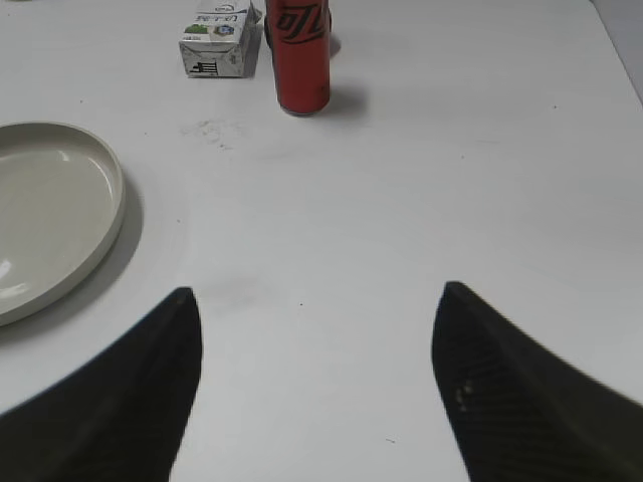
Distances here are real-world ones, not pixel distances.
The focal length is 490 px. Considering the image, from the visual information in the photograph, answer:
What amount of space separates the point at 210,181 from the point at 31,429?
1.306 ft

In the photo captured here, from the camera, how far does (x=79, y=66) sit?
22.39 inches

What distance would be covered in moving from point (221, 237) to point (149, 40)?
31.8cm

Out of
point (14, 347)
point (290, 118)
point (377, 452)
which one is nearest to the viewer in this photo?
point (377, 452)

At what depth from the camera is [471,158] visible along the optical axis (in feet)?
1.50

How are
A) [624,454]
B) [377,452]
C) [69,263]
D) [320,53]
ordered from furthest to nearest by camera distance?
[320,53] → [69,263] → [377,452] → [624,454]

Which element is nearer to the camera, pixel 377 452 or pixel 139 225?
pixel 377 452

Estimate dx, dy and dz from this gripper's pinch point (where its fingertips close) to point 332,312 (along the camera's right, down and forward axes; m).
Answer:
(0.007, 0.042, 0.247)

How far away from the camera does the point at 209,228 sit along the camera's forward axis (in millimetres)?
420

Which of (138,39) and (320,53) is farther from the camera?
(138,39)

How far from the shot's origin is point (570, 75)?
0.52 metres

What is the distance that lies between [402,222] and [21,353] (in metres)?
0.30

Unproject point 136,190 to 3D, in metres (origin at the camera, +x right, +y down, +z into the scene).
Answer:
(-0.170, -0.030, 0.450)

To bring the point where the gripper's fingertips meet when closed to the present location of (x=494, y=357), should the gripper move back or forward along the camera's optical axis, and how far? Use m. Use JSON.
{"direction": "back", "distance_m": 0.033}

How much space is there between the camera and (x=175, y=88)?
1.760 ft

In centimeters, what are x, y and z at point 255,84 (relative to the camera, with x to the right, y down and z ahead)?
(-7.4, -15.0, 53.6)

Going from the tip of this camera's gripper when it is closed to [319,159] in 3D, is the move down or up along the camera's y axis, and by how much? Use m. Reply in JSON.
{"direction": "up", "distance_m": 0.086}

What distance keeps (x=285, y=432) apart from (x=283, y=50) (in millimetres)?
316

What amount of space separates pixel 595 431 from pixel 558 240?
0.37 m

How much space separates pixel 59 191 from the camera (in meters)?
0.44

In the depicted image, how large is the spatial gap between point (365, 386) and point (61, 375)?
0.691ft

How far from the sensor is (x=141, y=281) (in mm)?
390

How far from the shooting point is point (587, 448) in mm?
60

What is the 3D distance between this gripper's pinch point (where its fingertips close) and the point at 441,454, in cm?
23.2

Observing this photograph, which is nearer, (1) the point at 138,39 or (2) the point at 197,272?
(2) the point at 197,272

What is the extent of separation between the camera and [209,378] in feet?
1.12

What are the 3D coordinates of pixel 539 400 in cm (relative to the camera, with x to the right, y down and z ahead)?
(3.2, 2.6, 7.3)
